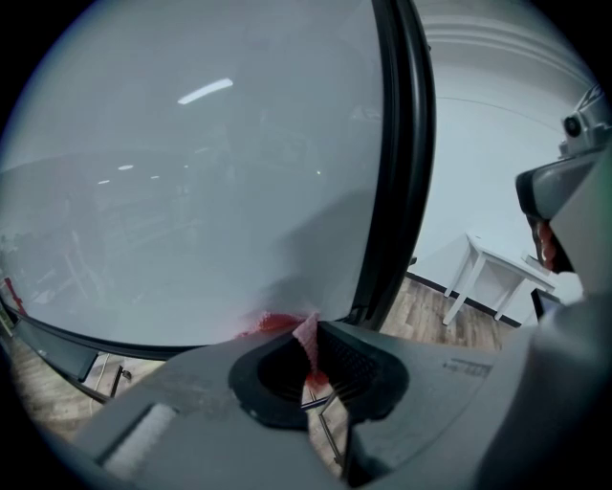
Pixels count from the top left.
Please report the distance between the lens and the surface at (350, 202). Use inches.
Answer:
Approximately 3.4 in
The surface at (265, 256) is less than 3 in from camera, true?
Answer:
No
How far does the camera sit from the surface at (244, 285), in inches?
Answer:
Approximately 4.1 in
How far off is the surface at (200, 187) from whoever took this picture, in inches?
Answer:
Approximately 2.4 in
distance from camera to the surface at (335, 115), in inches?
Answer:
Approximately 2.5 in
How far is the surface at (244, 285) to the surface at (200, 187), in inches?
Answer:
Approximately 2.9 in
